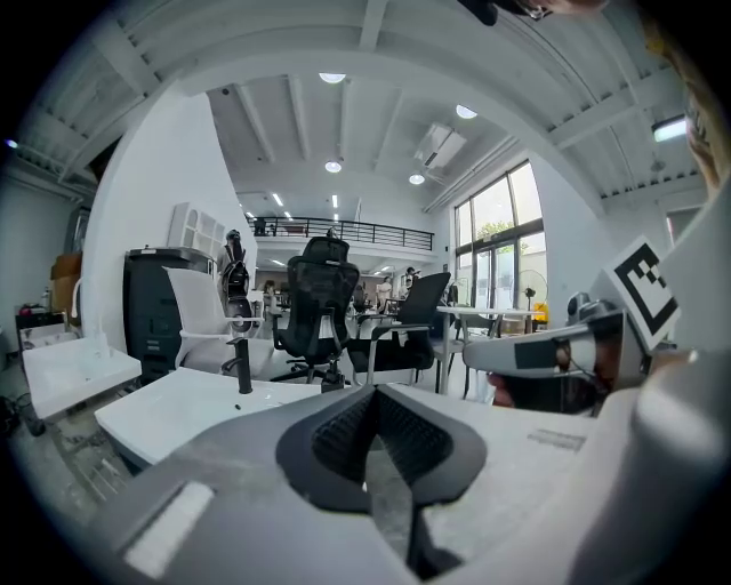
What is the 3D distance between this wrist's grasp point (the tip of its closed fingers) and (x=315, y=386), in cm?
52.8

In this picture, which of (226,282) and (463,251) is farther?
(463,251)

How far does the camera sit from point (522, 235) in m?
3.090

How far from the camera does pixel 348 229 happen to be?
18.722 feet

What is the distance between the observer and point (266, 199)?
518.4cm

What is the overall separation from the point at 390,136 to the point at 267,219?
4777mm

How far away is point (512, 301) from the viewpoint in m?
3.427

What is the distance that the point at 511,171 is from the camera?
300.2cm

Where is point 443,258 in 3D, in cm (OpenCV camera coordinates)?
(257.0, -132.9, 567.1)

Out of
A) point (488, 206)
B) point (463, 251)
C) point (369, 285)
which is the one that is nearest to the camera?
point (488, 206)

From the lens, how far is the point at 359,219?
5.712 meters

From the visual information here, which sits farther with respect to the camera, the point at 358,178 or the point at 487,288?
the point at 358,178

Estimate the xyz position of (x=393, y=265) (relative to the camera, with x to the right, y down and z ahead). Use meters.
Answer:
(0.889, -1.182, 6.419)

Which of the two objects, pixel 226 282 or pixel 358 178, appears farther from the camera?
pixel 358 178

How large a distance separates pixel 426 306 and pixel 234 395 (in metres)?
1.012

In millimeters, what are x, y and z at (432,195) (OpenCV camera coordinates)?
(2368, -3846, 5805)

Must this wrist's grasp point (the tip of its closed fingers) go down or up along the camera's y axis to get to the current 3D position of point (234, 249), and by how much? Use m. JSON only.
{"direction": "up", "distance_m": 0.648}

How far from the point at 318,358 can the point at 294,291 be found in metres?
0.457

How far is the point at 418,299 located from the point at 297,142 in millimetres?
6313

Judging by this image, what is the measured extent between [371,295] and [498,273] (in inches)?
162.62

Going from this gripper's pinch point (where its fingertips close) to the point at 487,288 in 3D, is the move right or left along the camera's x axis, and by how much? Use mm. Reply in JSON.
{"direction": "right", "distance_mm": 3227}

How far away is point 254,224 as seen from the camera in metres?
5.345

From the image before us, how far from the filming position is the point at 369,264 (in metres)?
6.325

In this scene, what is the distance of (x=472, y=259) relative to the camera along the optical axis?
4.703 meters

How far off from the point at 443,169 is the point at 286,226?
5.638 meters

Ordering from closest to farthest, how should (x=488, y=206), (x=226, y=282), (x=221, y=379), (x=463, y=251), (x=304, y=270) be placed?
(x=221, y=379), (x=304, y=270), (x=226, y=282), (x=488, y=206), (x=463, y=251)

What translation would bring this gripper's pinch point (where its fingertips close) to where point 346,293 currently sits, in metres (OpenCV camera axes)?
(-0.172, -0.080, 1.092)
